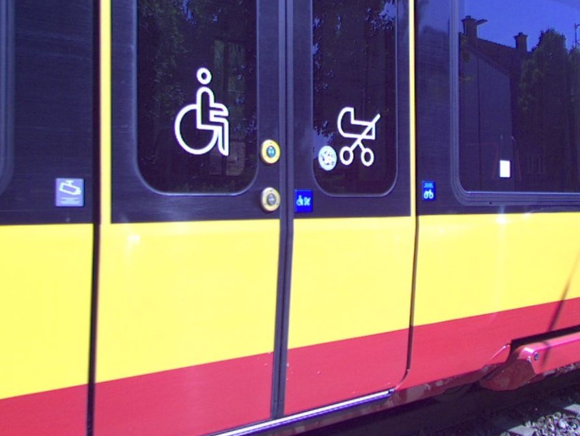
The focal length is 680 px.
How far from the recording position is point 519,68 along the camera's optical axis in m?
3.62

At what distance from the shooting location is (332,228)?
2.83 meters

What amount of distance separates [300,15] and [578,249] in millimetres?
2421

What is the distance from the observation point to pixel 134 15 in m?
2.24

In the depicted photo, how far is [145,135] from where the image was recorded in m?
2.20

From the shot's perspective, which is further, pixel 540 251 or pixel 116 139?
pixel 540 251

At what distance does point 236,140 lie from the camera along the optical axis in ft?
8.32

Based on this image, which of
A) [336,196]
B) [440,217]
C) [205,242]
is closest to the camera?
[205,242]

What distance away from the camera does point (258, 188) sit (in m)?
2.62

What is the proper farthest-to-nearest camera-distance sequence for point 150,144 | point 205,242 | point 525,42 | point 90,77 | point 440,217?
point 525,42
point 440,217
point 205,242
point 150,144
point 90,77

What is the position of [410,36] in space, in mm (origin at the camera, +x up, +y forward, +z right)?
(1645, 6300, 1138)

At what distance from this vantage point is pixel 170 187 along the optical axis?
7.95ft

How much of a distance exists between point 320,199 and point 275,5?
29.4 inches

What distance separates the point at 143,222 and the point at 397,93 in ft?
15.4

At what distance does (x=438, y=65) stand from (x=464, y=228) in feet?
11.6

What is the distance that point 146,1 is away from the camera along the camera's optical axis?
7.04ft

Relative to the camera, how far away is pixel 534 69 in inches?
143

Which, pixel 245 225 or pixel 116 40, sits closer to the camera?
pixel 116 40

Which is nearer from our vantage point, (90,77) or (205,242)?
(90,77)

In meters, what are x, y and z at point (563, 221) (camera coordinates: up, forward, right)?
(-0.02, 3.90, 1.60)

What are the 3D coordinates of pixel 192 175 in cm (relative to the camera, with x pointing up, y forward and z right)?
(14, 241, -34)

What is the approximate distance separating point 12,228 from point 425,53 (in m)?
5.31

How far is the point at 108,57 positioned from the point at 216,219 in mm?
658
